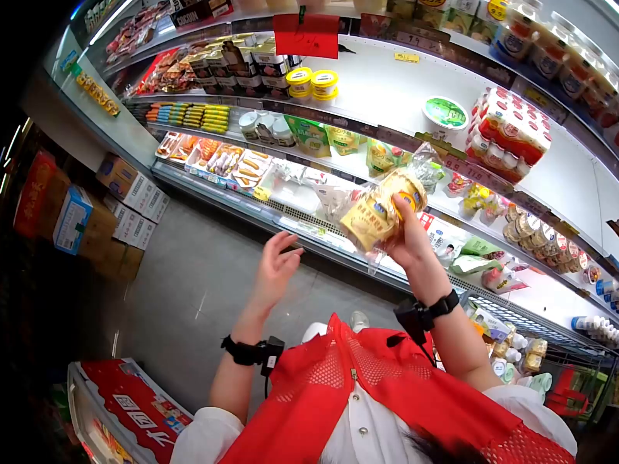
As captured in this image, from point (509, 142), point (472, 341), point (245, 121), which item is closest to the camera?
point (472, 341)

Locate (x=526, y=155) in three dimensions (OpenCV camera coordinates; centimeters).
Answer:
(47.9, -19.3, 35.5)

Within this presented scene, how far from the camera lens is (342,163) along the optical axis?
2.916 feet

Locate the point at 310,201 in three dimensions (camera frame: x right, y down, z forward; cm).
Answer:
(0.1, -15.8, 122.2)

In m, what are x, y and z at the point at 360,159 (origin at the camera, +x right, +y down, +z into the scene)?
(0.189, -0.280, 0.876)

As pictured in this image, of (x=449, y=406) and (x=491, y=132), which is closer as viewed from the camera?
(x=449, y=406)

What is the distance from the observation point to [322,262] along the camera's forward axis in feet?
4.668

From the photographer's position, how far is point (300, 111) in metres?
0.640

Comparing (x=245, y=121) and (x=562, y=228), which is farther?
(x=245, y=121)

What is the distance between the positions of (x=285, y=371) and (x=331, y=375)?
0.421 feet

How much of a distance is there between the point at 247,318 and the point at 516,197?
0.689m

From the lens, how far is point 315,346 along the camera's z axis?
0.440 metres

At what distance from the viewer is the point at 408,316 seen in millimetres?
292

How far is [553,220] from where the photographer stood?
0.401 metres

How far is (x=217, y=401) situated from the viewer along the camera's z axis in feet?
0.975

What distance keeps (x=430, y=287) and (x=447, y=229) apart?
2.347 feet

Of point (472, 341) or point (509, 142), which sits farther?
point (509, 142)

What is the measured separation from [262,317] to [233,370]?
0.332 feet

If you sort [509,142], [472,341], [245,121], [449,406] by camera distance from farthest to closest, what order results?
[245,121]
[509,142]
[472,341]
[449,406]

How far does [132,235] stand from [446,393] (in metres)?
2.192

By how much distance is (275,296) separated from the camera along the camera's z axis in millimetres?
359

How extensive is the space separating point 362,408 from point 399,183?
0.320 m

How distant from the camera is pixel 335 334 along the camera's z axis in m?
0.492
